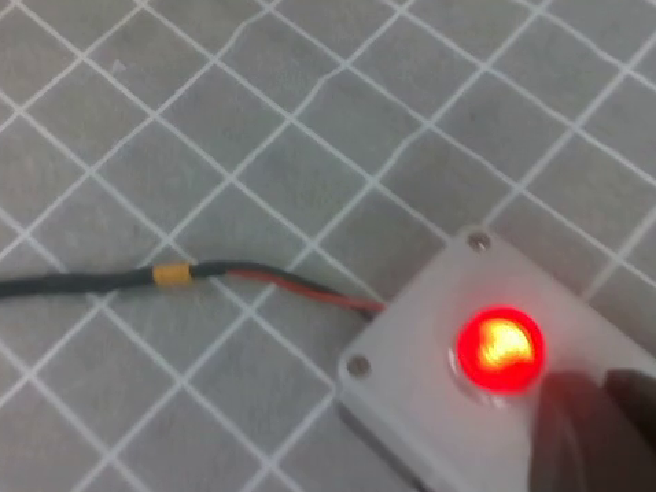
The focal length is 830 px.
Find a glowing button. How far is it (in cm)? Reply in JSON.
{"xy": [500, 344], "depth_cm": 26.0}
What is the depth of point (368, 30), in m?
0.400
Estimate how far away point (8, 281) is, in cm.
35.8
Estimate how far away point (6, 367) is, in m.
0.346
